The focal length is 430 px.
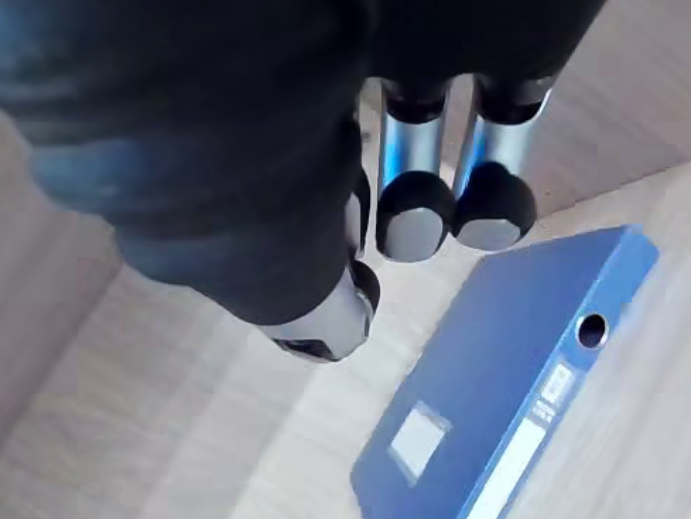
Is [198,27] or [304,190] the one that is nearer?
[198,27]

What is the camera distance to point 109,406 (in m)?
0.406

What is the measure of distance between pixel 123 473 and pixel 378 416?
271 mm

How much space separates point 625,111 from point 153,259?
369 millimetres

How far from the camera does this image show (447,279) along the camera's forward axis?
1.722ft

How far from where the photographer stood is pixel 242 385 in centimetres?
44.7

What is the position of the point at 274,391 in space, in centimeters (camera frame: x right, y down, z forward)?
(-7.8, 14.5, 45.6)

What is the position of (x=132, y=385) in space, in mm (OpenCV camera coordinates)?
(-216, 127, 416)

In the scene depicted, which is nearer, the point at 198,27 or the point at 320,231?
the point at 198,27

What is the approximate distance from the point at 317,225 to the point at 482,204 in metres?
0.072

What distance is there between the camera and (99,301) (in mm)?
407

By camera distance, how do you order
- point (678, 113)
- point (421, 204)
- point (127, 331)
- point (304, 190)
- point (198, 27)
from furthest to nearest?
point (127, 331) > point (678, 113) > point (421, 204) > point (304, 190) > point (198, 27)

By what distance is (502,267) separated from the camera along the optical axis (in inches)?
17.80

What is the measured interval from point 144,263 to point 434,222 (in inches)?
3.18

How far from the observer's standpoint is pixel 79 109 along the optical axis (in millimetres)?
49

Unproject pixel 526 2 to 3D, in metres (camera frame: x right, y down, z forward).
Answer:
(0.029, -0.041, 0.073)

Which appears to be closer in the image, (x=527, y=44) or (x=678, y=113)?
(x=527, y=44)

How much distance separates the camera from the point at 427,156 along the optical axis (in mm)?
134

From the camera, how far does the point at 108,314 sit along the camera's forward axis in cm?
42.3

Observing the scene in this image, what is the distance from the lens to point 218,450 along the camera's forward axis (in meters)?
0.430

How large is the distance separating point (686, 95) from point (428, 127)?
0.271 metres

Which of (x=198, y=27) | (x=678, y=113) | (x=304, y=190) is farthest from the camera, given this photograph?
(x=678, y=113)

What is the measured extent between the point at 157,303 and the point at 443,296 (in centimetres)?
32.6
